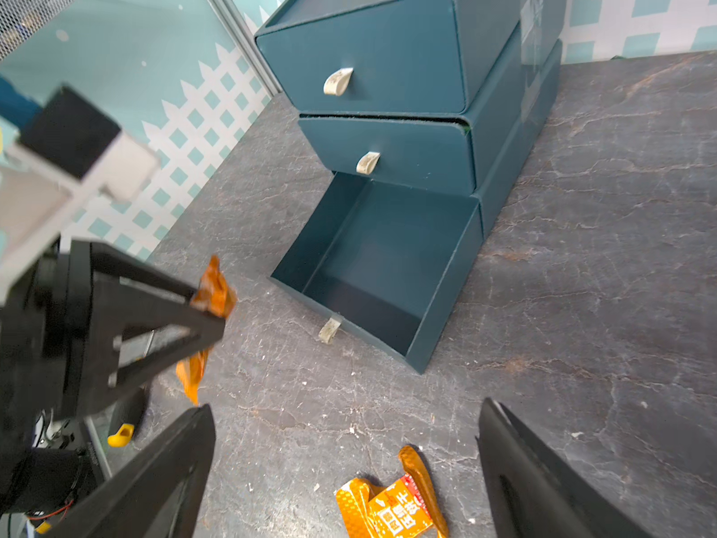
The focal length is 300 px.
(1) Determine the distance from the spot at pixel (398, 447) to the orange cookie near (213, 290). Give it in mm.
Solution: Somewhere around 199 mm.
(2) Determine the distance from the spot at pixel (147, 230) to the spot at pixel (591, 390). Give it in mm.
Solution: Somewhere around 788 mm.
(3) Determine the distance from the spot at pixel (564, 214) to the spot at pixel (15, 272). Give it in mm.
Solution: Somewhere around 405 mm.
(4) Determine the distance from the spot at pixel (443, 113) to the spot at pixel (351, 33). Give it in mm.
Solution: Somewhere around 84 mm.
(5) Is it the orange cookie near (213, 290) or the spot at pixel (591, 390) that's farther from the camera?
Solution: The spot at pixel (591, 390), by depth.
